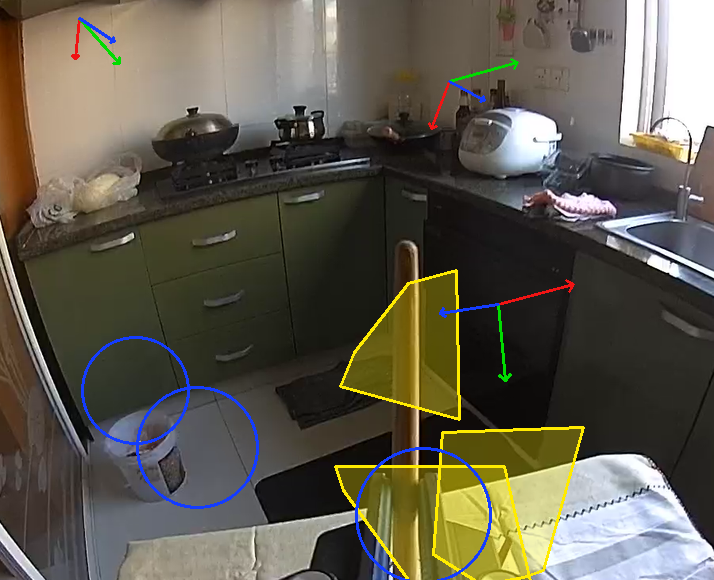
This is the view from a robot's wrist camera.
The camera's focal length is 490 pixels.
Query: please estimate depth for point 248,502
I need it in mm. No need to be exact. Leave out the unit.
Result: 1345
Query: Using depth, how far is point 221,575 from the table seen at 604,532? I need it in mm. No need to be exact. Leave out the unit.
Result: 381
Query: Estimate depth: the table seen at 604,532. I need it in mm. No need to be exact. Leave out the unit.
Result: 396
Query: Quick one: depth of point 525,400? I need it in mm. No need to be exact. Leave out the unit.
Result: 1296
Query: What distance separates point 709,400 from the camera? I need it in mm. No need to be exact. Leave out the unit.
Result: 732
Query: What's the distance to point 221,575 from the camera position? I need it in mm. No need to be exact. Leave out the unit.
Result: 391
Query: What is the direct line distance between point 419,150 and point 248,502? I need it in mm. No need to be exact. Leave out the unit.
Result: 1399
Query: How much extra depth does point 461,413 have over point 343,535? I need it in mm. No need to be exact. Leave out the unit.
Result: 1513
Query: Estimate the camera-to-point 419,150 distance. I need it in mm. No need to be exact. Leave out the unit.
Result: 1847
